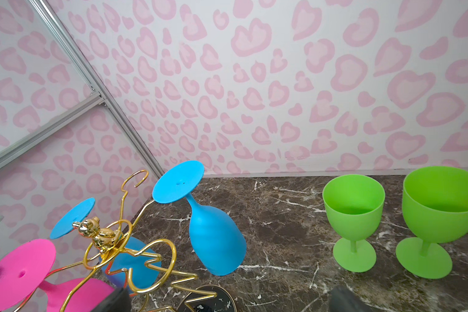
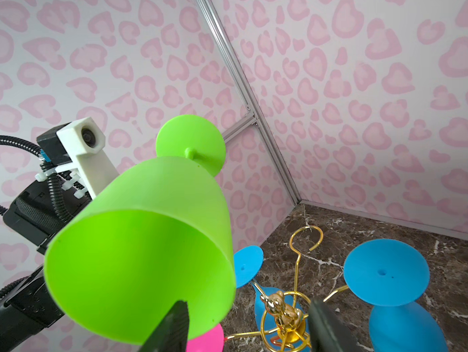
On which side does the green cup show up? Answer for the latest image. Left
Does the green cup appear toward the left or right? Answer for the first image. Right
